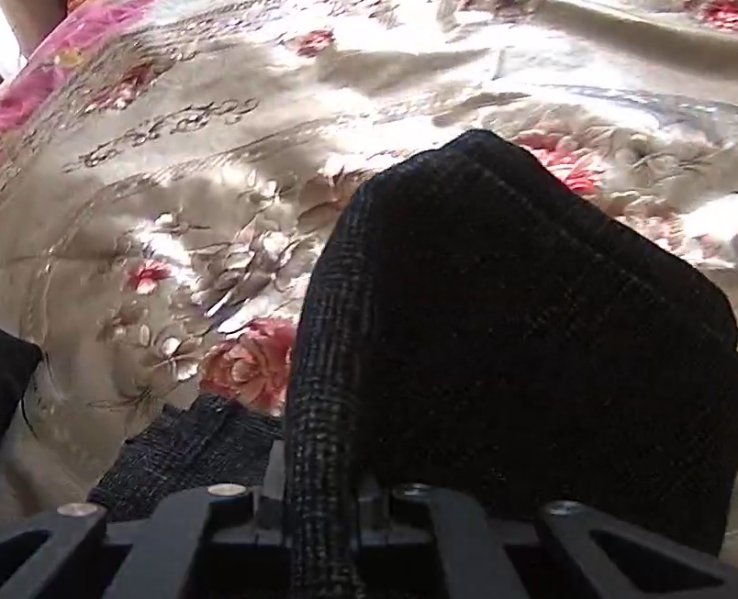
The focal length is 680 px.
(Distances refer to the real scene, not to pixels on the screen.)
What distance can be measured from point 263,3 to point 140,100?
0.812 ft

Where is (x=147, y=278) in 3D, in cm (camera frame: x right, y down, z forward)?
(-16.0, -1.5, 47.6)

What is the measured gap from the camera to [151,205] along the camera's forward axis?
55.1cm

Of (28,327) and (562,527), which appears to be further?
(28,327)

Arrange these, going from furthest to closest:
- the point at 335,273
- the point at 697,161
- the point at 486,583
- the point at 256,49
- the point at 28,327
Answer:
the point at 256,49 → the point at 28,327 → the point at 697,161 → the point at 335,273 → the point at 486,583

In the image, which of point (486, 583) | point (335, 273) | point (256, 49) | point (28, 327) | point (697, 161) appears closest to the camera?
point (486, 583)

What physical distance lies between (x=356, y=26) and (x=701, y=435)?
63.4 cm

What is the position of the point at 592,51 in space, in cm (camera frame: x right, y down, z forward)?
(18.4, -19.9, 50.9)

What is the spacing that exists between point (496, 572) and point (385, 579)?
0.023 metres

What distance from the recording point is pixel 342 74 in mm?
620

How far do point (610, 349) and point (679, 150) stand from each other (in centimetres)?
30.4

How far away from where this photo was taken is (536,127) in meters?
0.463

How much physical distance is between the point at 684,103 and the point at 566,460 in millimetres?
373

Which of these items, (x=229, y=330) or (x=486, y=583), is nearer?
(x=486, y=583)

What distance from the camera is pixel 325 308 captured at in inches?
5.26

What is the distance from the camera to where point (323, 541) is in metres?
0.094

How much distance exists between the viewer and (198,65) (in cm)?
73.9

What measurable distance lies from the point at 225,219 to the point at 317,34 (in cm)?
29.7

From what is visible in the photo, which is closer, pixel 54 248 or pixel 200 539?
pixel 200 539

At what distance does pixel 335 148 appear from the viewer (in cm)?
53.3

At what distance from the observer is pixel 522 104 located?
1.589 feet

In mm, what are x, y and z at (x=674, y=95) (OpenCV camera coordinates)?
(221, -145, 441)

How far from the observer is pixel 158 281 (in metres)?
0.471
